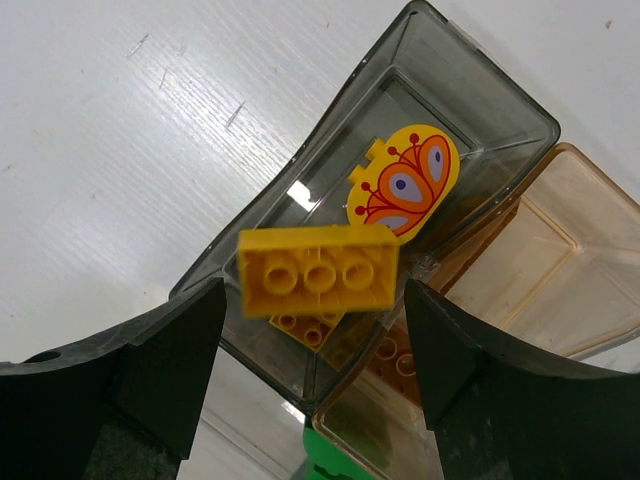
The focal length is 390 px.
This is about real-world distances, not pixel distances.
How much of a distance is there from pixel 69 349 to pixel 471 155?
0.663ft

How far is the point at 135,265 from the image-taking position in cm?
22.6

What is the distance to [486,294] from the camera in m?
0.227

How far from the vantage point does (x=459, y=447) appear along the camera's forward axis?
0.087 meters

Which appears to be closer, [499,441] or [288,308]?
[499,441]

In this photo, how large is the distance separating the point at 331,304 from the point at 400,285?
5.0cm

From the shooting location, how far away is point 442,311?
10.7cm

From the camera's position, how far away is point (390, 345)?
0.223 meters

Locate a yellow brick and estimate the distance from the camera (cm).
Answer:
(318, 272), 14.4 cm

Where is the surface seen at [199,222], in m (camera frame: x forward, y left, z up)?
(0.223, 0.074, 0.008)

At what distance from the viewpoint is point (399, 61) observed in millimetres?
203

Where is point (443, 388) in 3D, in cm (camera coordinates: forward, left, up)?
(9.9, -2.9, -3.8)

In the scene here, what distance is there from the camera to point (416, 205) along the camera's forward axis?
0.611 ft

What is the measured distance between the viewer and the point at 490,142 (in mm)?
202

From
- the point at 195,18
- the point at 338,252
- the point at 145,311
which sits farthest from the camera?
the point at 145,311

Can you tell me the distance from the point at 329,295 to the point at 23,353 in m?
0.209

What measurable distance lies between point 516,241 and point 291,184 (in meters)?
0.132

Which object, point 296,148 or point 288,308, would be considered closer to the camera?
point 288,308
